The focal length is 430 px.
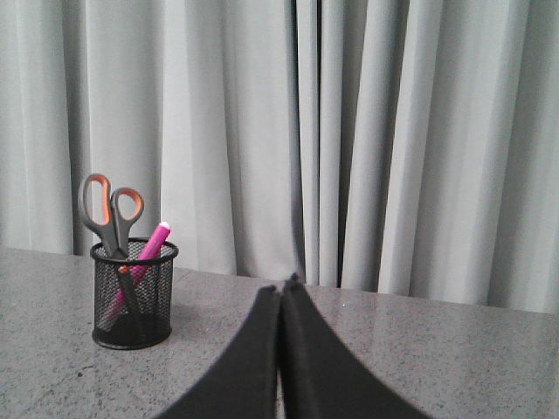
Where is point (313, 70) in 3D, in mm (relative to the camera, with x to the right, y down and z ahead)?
(45, -192, 631)

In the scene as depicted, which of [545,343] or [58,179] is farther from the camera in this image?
[58,179]

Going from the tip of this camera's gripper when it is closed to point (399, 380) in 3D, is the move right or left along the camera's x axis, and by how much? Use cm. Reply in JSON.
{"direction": "right", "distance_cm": 11.4}

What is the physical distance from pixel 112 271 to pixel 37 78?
417 millimetres

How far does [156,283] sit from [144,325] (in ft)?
0.150

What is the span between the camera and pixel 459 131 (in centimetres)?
63.8

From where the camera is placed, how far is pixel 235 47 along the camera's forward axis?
688 millimetres

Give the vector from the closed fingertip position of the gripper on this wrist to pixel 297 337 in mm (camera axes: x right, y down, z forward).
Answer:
(2, -5, -32)

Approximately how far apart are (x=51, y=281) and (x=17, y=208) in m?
0.240

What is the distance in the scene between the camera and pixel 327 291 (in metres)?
0.653

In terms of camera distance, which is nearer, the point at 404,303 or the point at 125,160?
the point at 404,303

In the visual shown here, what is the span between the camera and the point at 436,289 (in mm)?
683

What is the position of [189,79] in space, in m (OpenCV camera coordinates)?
(-0.142, -0.183, 0.650)

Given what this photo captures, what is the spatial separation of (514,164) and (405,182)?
0.164 meters

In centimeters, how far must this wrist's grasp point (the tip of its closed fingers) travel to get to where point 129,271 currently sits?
36.0

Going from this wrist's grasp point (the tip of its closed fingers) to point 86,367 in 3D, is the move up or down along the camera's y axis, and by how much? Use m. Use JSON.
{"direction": "down", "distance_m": 0.125}

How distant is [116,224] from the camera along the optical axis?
1.584 ft

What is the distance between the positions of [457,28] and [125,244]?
0.539 m

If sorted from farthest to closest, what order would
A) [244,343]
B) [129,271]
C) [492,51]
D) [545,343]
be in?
[492,51] → [545,343] → [129,271] → [244,343]

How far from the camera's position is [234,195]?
2.342 ft

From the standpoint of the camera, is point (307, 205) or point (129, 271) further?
point (307, 205)

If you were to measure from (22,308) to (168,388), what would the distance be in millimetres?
254

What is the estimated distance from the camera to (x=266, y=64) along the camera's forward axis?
2.206 feet

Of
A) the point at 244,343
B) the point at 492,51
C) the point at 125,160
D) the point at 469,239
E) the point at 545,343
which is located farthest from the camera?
the point at 125,160

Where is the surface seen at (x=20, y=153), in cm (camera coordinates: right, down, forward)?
(-45.6, -8.2, 75.1)

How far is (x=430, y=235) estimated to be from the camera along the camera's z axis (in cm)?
68.0

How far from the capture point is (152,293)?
1.485 feet
